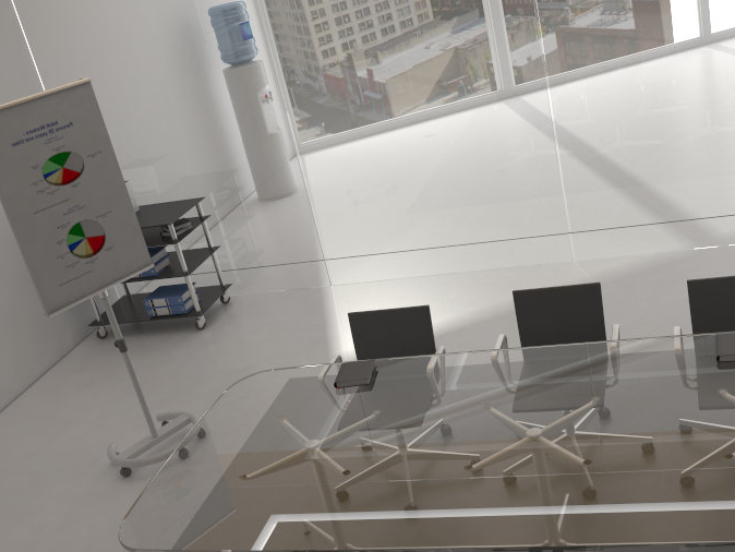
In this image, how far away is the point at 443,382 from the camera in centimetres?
409

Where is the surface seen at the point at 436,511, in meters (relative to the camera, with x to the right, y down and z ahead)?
(0.23, 0.80, 3.25)

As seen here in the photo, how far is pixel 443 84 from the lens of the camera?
6.63 meters

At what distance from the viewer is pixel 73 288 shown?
5.15 metres

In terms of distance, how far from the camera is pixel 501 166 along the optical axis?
6.75 metres

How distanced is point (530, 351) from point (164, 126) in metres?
4.14

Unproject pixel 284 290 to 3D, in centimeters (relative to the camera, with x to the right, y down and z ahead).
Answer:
(-65, 12, 765)

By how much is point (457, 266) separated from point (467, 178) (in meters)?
0.69

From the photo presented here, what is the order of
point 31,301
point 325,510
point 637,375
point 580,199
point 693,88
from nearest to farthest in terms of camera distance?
point 325,510
point 637,375
point 693,88
point 580,199
point 31,301

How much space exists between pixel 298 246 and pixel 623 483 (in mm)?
4617

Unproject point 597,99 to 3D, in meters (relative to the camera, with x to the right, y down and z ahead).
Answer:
(1.52, -1.17, 6.38)

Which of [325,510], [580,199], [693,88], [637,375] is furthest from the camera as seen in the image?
[580,199]

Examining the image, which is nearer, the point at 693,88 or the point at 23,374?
the point at 693,88

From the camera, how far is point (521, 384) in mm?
3915

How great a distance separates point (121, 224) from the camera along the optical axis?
210 inches

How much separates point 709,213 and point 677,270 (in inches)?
18.9

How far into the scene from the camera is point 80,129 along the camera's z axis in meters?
5.11

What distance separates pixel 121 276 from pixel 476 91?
2718 millimetres

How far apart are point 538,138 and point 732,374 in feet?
10.7

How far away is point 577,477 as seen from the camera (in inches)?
127

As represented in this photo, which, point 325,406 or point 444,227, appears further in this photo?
point 444,227

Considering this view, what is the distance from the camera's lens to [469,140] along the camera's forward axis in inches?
265

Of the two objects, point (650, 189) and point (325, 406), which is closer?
point (325, 406)
